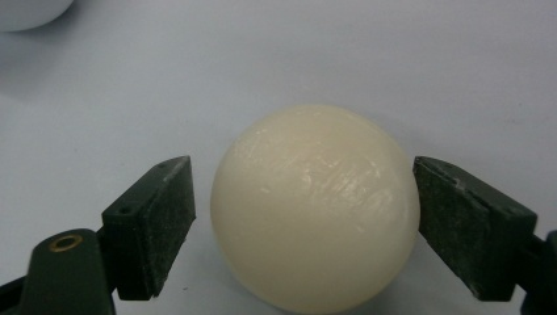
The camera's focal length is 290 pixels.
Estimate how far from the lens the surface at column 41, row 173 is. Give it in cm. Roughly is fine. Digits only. 14
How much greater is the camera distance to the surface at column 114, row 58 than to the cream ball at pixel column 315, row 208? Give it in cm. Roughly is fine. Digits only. 7
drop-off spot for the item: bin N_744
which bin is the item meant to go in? bin N_744
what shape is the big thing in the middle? round, like a ball
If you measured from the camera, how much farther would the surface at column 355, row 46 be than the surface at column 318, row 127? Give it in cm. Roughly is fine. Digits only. 4
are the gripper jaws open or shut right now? the jaws are open.
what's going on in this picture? a smooth cream-coloured ball sits on a pale surface between two dark gripper jaws, with part of a white object in the top left corner.
